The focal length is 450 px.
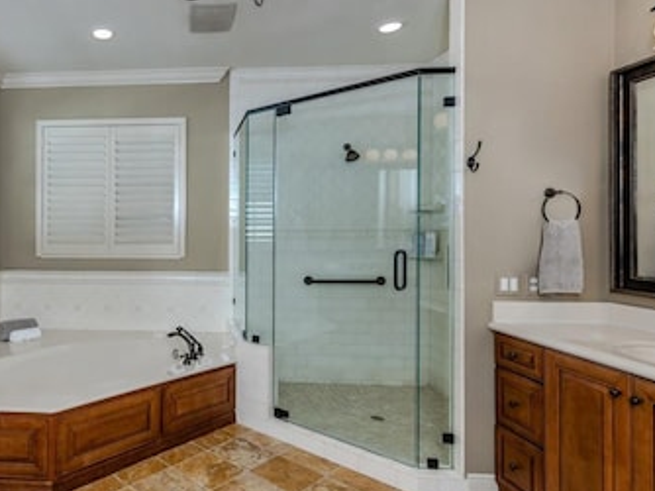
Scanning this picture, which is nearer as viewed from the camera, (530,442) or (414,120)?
(530,442)

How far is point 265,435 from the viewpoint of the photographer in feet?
9.65

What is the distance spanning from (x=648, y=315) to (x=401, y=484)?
4.51ft

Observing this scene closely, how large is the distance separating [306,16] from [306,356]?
235 centimetres

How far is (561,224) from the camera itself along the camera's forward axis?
2.46 meters

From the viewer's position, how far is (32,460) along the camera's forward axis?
1933mm

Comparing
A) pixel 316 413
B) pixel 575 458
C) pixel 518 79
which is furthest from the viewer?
pixel 316 413

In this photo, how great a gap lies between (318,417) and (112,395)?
52.6 inches

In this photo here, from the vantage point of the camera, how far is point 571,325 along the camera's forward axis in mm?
2501

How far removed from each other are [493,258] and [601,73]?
3.31 ft

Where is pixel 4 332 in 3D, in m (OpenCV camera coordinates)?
(-2.45, 0.67, 2.90)

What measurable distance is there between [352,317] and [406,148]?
1.32 metres

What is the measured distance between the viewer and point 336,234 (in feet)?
11.8

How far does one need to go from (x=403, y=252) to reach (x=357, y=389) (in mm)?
1074

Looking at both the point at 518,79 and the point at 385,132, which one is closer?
the point at 518,79

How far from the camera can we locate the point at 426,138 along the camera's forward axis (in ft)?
9.22

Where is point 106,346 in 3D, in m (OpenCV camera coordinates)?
(-1.66, 0.76, 3.04)

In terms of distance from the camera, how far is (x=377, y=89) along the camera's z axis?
295 centimetres

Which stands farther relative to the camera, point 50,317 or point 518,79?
point 50,317

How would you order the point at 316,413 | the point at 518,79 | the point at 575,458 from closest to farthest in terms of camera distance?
the point at 575,458 < the point at 518,79 < the point at 316,413

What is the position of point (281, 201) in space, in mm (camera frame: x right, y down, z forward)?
(-408, -338, 3440)

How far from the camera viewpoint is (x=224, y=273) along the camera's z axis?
363cm

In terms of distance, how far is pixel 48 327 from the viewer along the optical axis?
128 inches
